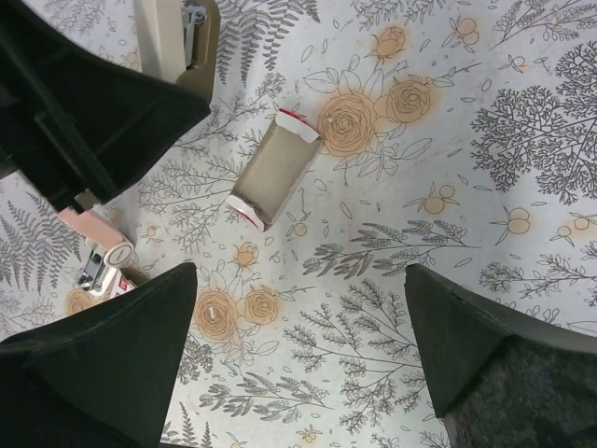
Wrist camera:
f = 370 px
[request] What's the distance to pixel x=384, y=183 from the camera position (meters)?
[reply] Close to 0.234 m.
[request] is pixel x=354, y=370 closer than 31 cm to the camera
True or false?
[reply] True
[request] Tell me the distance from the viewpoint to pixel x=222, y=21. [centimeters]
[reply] It's 27.1 cm away.
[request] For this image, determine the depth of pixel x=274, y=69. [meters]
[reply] Roughly 0.257 m from the viewpoint.
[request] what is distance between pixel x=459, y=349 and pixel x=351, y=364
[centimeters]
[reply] Somewhere around 15.9 cm.
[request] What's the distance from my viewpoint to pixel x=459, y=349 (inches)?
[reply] Estimated at 3.9 in.
